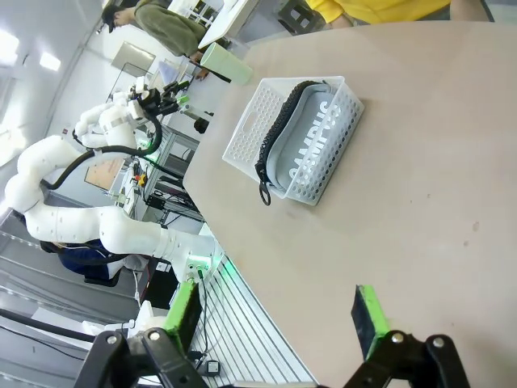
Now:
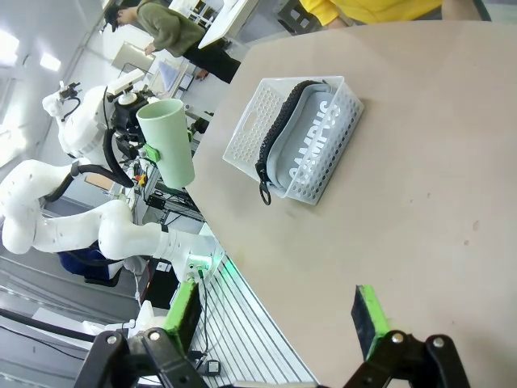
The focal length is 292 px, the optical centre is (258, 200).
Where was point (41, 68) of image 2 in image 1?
[41, 67]
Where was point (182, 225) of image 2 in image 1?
[182, 225]
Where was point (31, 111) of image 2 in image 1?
[30, 111]
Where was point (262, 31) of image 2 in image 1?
[262, 31]
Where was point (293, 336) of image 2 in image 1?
[293, 337]
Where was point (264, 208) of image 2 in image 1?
[264, 209]
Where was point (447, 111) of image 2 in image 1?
[448, 112]
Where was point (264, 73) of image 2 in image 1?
[264, 73]
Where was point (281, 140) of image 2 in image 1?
[281, 140]
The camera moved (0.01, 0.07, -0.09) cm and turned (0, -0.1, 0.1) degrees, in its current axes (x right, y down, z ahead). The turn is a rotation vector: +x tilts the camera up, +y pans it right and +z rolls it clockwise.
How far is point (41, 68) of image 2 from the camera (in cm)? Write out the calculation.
Match in image 1: (41, 67)
Lens distortion: too large to triangulate
Estimated depth ≈ 255.7 cm
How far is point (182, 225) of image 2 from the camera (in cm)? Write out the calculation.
Match in image 1: (182, 225)
Lens distortion: small
Without the rotation = (182, 225) rotated by (0, 0.1, -0.1) degrees = (183, 225)
Parallax in x = 183 - 182 = 1 px, too small to triangulate
Estimated depth ≈ 254.4 cm
